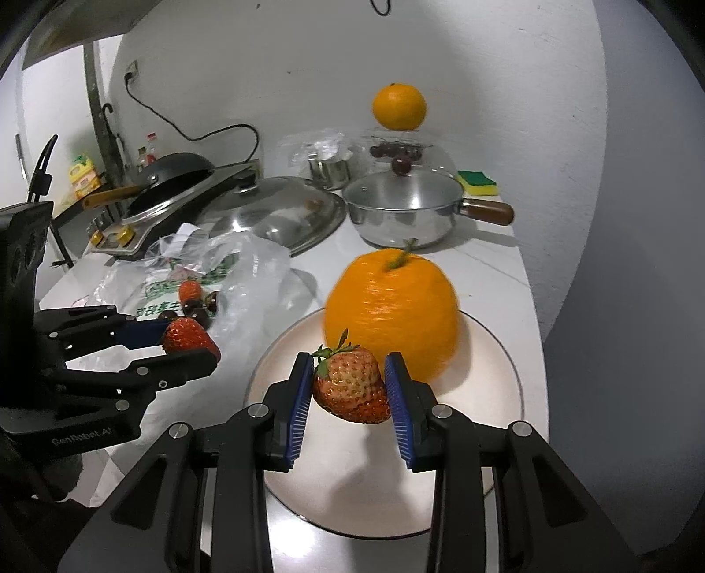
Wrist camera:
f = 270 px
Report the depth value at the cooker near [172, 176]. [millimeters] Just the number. 533
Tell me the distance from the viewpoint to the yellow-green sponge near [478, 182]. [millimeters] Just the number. 464
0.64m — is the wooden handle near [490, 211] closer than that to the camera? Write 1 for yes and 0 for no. 1
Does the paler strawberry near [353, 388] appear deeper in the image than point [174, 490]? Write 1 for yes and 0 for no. 1
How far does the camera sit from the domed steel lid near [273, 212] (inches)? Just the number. 15
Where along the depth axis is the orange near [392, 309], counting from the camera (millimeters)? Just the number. 141
